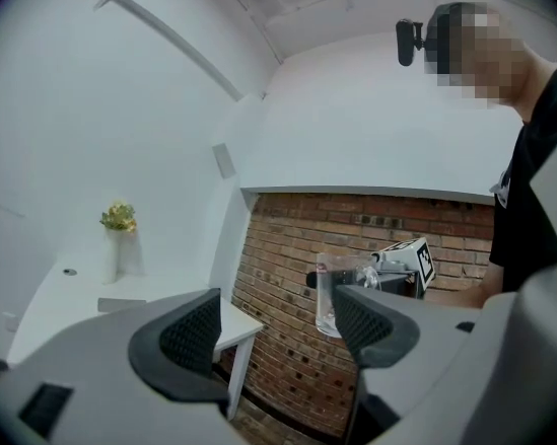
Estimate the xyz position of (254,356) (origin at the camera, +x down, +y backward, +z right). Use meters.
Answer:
(0.841, -0.781, -0.153)

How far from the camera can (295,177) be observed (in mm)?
776

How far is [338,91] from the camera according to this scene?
0.774 metres

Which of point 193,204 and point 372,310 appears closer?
point 372,310

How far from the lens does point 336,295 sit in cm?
8.6

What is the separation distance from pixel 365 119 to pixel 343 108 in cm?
16.7

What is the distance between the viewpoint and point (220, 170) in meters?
1.013

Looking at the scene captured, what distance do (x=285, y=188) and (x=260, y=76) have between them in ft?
4.007

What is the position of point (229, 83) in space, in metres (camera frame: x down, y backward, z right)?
(-1.038, -0.872, -0.368)

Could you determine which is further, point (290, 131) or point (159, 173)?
point (290, 131)

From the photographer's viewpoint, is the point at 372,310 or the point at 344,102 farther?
the point at 344,102

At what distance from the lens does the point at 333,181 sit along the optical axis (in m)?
0.664

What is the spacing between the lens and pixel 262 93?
1.142 m

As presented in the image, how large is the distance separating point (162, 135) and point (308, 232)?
0.991 meters

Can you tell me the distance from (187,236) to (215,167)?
1.639ft

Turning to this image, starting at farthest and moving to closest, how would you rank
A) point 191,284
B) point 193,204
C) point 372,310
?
1. point 193,204
2. point 191,284
3. point 372,310

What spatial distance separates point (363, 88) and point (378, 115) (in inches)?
11.10

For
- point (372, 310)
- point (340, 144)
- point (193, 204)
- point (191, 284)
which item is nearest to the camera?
point (372, 310)

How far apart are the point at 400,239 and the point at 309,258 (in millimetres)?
446

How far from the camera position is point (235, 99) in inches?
39.40

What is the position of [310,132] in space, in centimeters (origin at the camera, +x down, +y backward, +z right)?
(-52.6, -80.0, 18.9)

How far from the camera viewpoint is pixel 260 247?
3.185 ft

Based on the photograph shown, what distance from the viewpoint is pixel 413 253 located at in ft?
0.557
